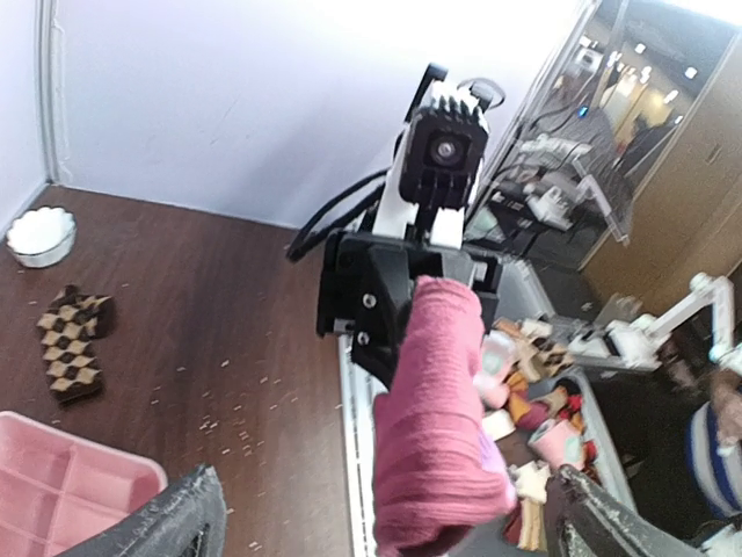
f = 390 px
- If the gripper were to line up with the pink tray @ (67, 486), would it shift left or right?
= left
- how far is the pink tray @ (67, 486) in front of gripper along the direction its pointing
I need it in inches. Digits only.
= 4.5
